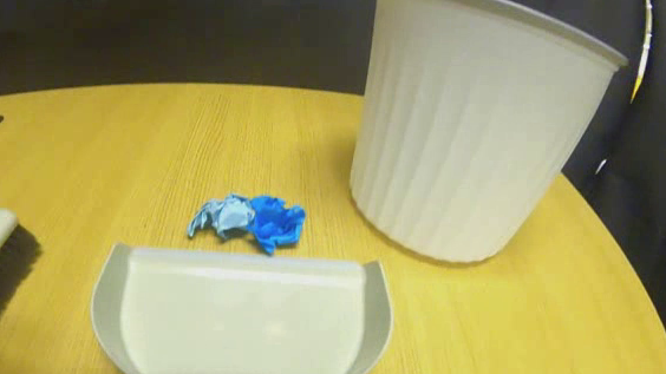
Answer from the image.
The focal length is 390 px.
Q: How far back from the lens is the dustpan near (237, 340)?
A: 224mm
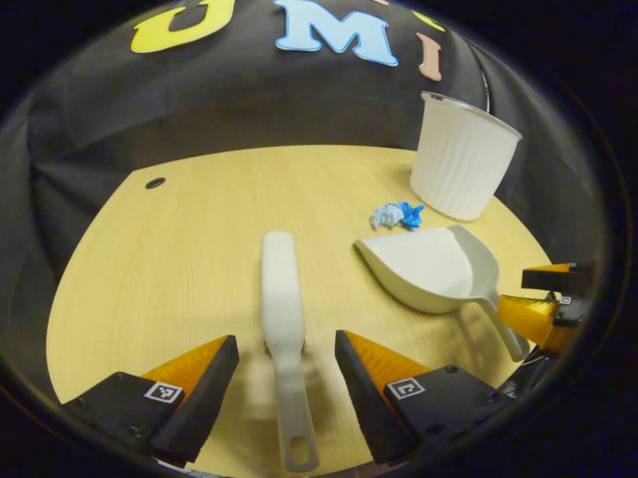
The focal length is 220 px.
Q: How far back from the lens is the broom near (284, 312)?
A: 164mm
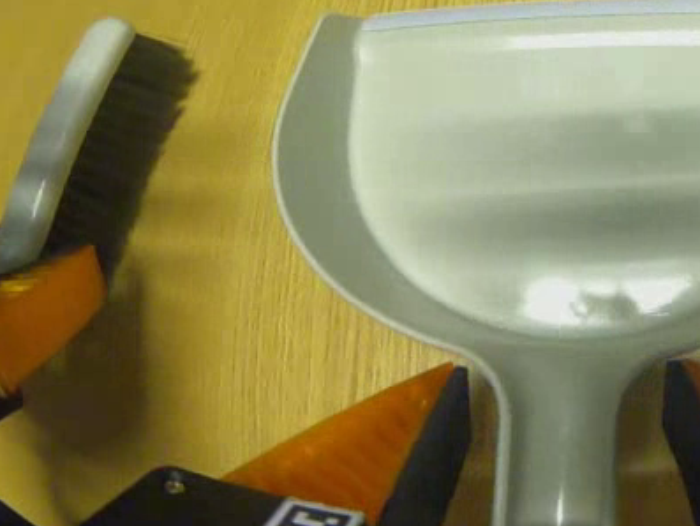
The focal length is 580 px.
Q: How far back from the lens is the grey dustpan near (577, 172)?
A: 160mm
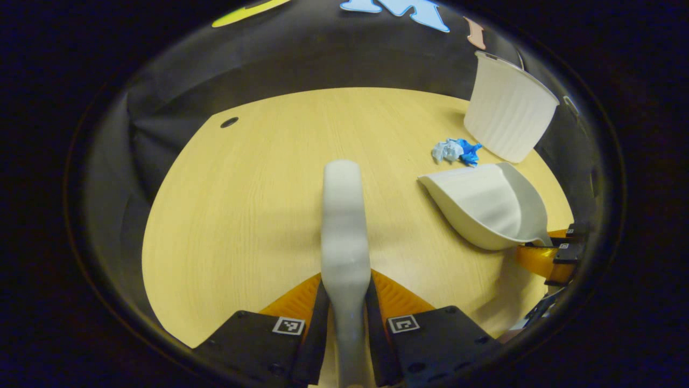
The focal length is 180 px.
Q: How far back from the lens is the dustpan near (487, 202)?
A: 195mm
